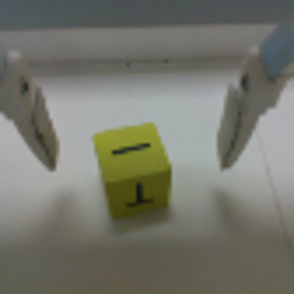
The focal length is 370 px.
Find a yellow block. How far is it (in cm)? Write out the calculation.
Position in the image: (134, 166)
Edges: (102, 176), (170, 161)
Span in the image = √((170 − 102)² + (176 − 161)²) = 70 px
Real span ≈ 3.3 cm
Distance = focal length × real span ÷ span in the image = 370 × 3.3 ÷ 70 = 17.4 cm
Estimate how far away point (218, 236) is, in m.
0.201
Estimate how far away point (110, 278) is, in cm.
18.8
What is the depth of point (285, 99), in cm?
26.3
